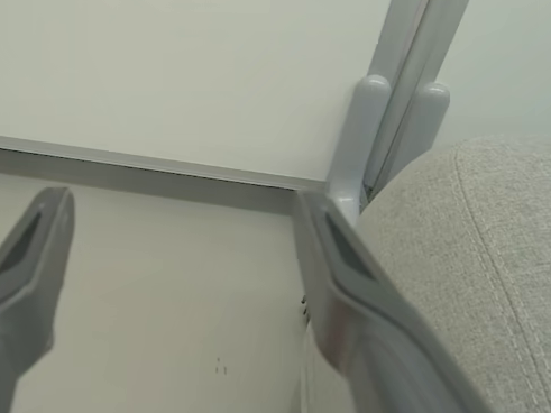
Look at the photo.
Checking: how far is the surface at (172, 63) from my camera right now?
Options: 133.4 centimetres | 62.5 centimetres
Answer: 62.5 centimetres
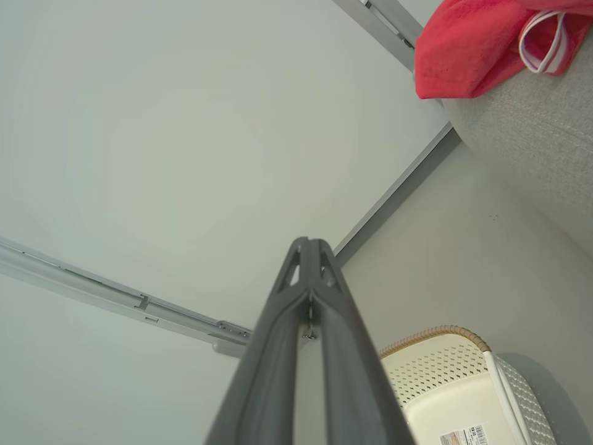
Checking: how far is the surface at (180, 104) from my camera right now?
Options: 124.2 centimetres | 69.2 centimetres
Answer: 69.2 centimetres
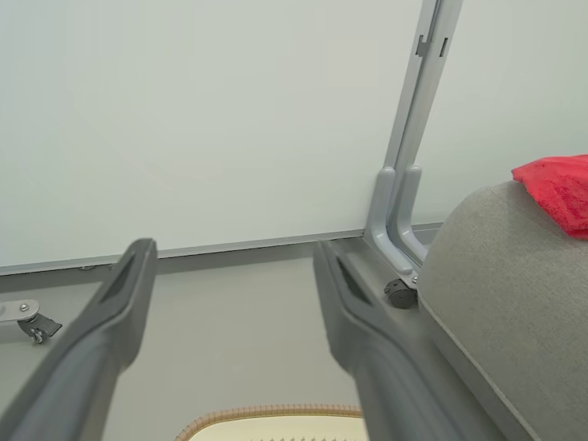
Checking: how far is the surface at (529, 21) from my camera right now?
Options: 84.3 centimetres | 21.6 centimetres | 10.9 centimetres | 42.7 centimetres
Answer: 84.3 centimetres
